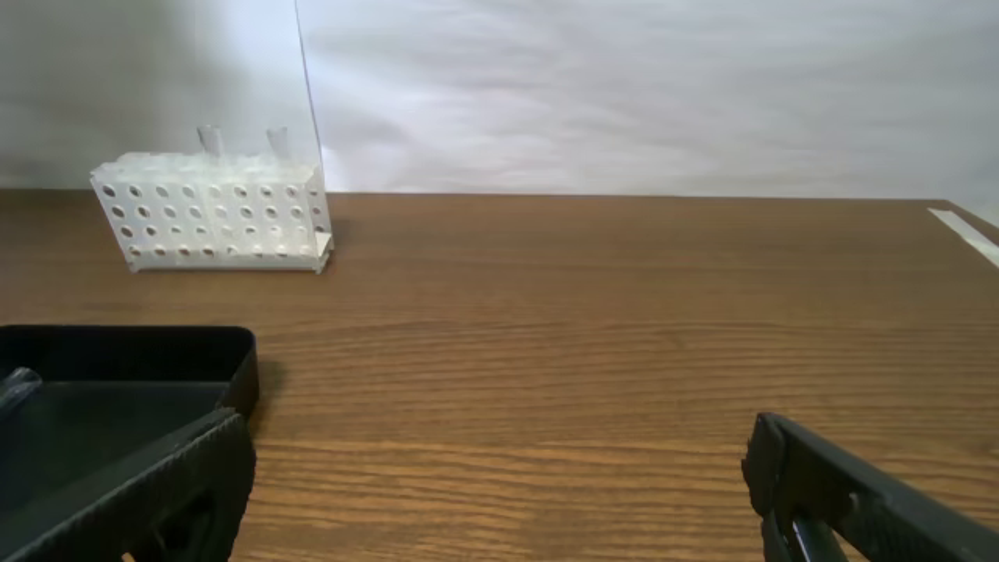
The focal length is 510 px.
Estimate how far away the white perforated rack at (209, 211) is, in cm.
43.2
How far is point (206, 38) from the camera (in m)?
0.530
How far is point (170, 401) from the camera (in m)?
0.327
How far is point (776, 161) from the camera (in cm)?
60.7
